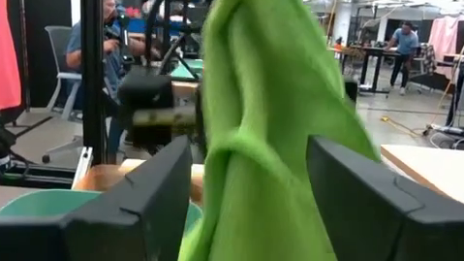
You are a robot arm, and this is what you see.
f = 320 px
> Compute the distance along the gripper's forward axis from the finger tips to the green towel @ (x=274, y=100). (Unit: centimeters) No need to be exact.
2
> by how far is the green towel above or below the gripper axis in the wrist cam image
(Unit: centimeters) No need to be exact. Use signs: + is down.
-1
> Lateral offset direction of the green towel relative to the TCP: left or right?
right
